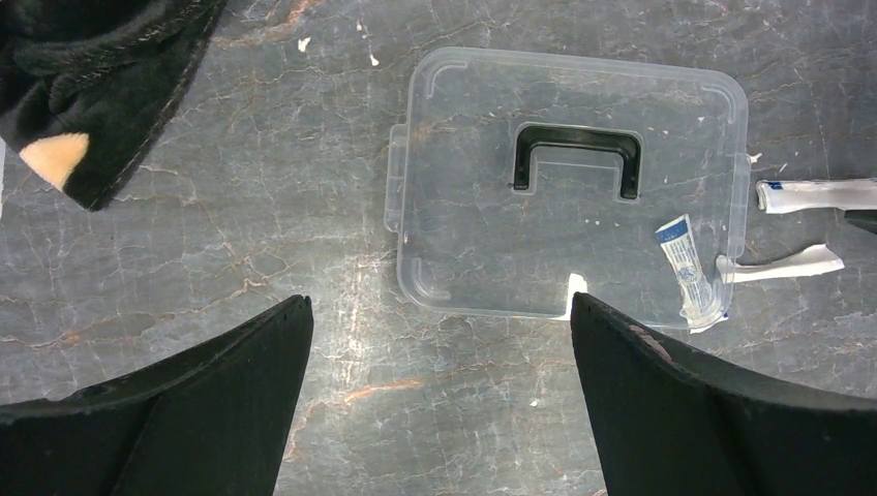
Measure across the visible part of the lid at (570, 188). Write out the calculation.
Physical span ≈ 24.8 cm
Opposite edges: (388, 175), (746, 202)
Apparent span = √((746 − 388)² + (202 − 175)²) = 359 px
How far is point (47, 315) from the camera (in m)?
0.297
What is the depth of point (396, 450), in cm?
30.9
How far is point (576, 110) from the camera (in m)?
0.301
